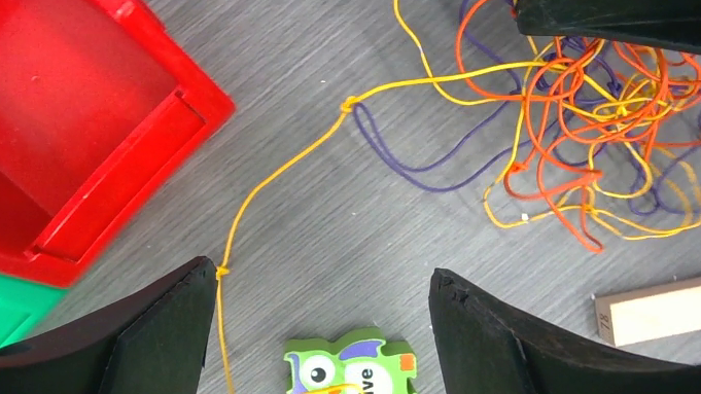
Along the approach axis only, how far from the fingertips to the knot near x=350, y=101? 4.7in ahead.
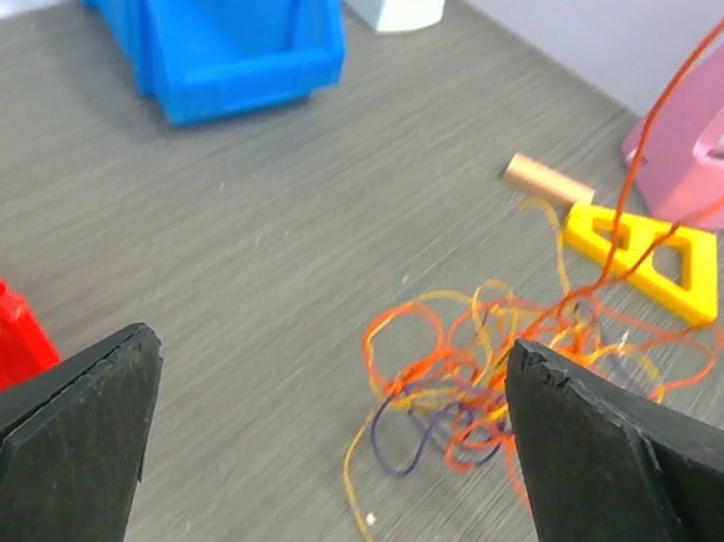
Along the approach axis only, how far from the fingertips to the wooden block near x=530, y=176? 12.9in ahead.
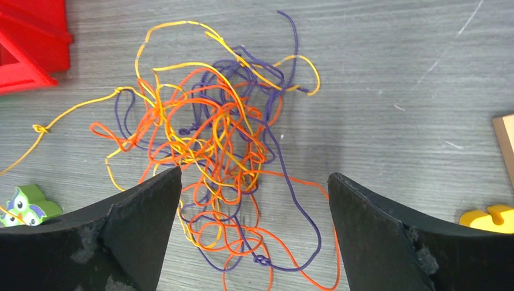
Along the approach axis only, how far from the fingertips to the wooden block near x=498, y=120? 1.9in ahead.
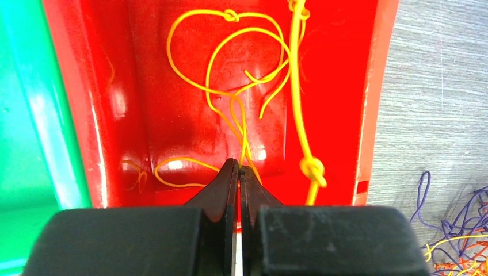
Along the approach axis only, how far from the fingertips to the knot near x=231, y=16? 2.8in ahead.
